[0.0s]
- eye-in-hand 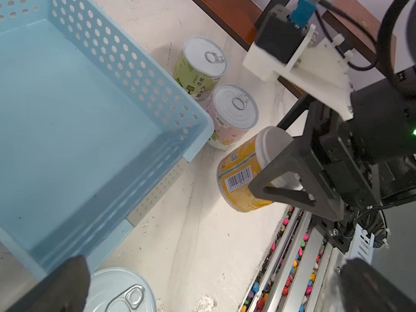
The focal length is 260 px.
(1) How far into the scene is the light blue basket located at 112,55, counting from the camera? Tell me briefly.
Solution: About 0.341 meters.
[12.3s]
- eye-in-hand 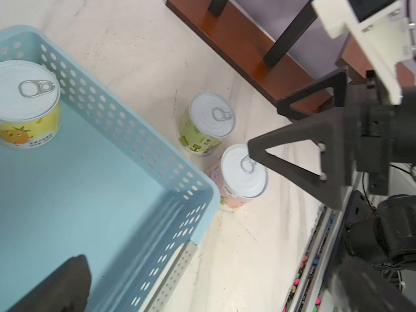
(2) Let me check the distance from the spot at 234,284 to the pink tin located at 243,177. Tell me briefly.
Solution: They're about 0.132 meters apart.
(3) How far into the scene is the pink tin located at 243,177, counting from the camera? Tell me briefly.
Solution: I'd say 0.364 meters.
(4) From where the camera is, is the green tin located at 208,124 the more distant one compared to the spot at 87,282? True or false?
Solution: true
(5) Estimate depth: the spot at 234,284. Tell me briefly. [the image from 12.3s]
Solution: 0.368 meters or so.
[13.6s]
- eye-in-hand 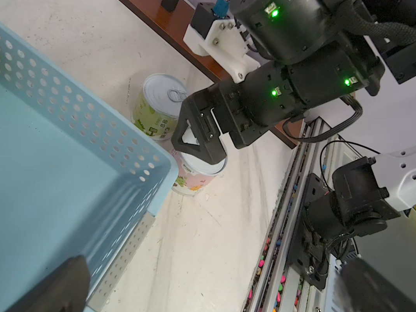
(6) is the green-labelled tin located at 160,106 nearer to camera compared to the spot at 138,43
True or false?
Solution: true
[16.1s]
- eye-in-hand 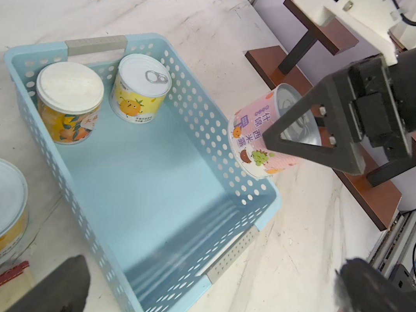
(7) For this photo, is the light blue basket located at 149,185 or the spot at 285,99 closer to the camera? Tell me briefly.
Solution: The spot at 285,99 sits closer.
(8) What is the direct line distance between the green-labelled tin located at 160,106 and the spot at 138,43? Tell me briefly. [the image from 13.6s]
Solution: Close to 0.196 meters.
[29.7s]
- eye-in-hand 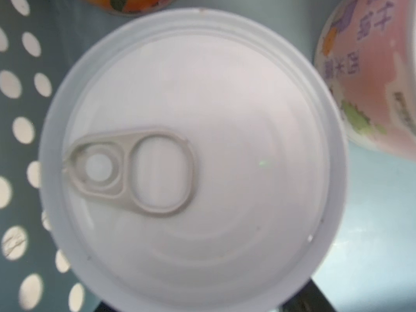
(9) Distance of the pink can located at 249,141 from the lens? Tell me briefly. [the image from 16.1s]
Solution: It's 0.248 meters away.
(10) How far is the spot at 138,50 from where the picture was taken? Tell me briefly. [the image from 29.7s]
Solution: The spot at 138,50 sits about 0.063 meters away.
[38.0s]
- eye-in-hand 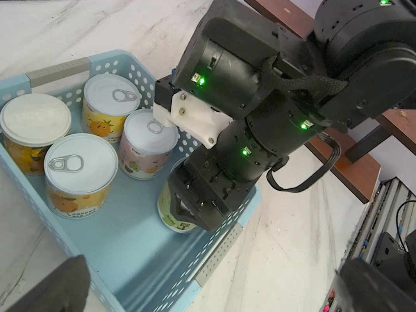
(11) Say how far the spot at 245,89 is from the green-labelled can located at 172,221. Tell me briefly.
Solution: Best guess: 0.224 meters.
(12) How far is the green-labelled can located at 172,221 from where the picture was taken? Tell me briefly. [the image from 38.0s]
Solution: About 0.357 meters.
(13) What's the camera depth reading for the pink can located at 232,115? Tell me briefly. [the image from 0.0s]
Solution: 0.366 meters or so.
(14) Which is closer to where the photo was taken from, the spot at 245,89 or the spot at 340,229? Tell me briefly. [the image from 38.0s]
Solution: That's the spot at 245,89.
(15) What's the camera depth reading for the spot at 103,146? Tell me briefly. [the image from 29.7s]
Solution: The camera is 0.066 meters from the spot at 103,146.
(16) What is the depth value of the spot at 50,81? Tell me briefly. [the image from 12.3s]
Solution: 0.303 meters, roughly.
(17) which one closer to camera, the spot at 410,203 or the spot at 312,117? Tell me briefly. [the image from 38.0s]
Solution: Pretty sure it's the spot at 312,117.
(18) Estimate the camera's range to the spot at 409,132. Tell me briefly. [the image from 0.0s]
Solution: Depth: 0.173 meters.
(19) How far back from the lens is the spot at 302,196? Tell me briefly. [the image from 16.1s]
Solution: Approximately 0.493 meters.
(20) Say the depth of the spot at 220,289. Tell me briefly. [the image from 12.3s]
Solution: Around 0.359 meters.
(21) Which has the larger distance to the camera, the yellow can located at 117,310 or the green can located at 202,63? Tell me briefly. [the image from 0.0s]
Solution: The green can is farther.
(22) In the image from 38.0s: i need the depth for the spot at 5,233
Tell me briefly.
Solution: Estimated at 0.302 meters.
